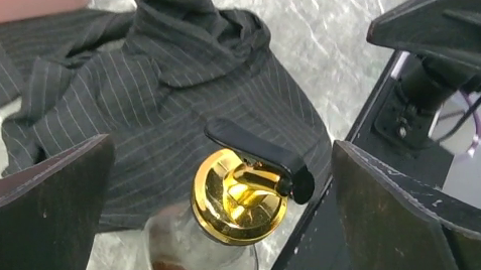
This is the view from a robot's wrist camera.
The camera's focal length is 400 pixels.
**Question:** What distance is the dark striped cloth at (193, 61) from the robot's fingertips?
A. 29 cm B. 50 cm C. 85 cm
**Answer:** A

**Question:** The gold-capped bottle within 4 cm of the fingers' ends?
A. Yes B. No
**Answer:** A

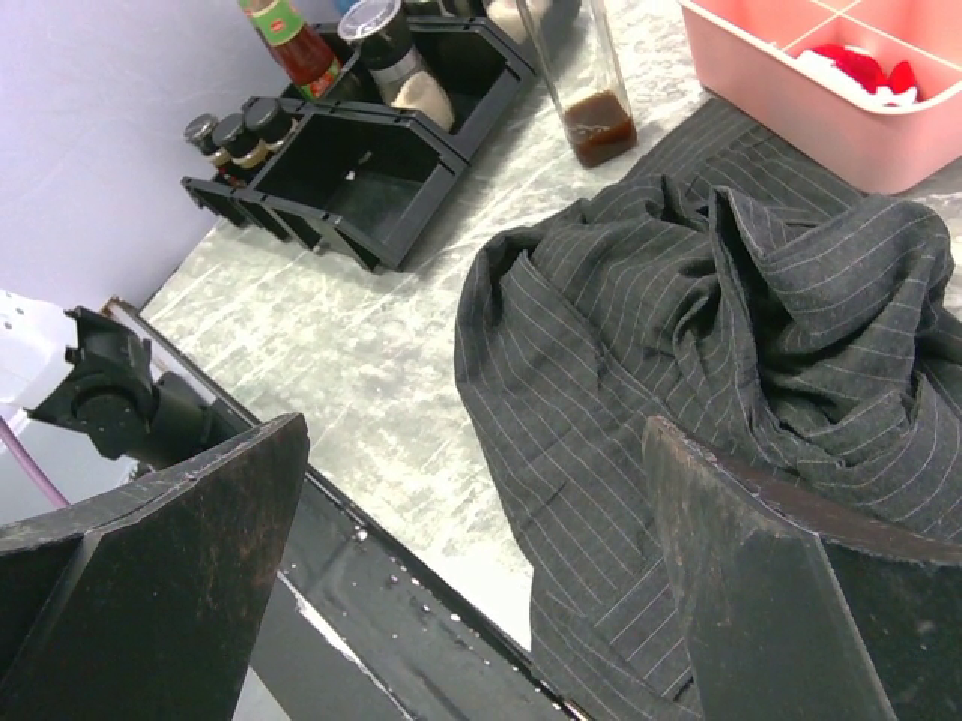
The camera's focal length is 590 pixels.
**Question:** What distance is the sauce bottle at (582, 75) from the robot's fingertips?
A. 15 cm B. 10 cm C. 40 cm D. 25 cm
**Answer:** C

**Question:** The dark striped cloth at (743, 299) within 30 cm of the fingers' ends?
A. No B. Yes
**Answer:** B

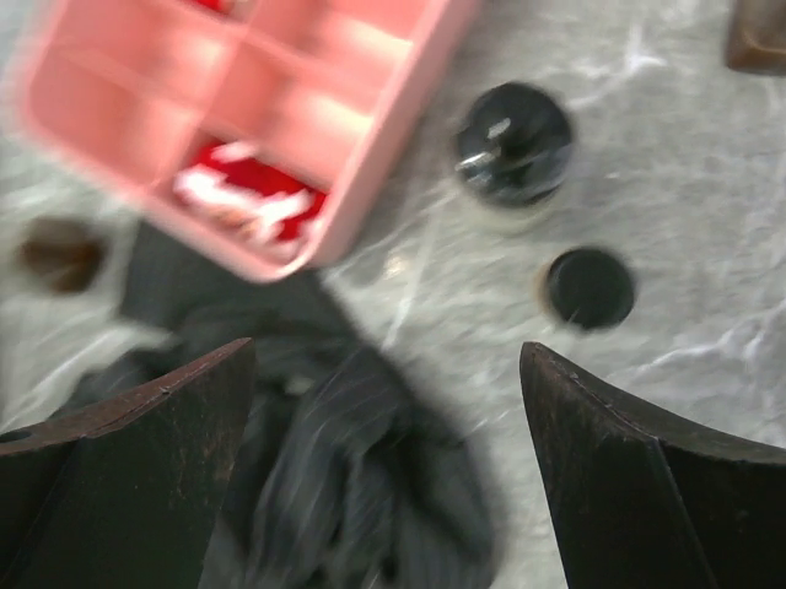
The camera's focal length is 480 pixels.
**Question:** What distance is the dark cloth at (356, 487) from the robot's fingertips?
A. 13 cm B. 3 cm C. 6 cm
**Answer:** A

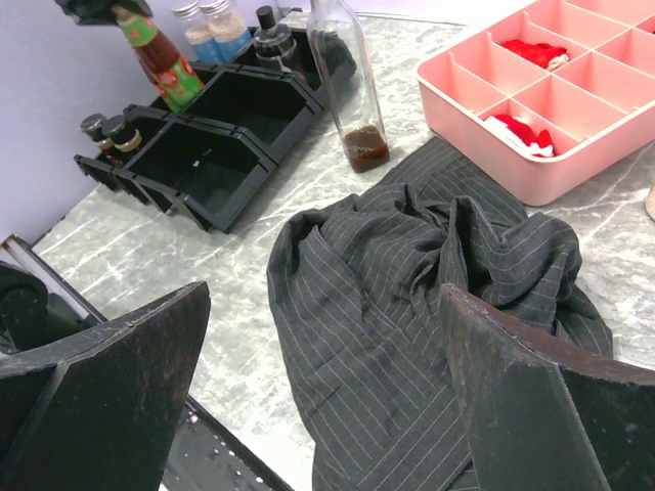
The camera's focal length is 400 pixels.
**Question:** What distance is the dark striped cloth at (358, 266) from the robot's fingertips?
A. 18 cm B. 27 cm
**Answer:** B

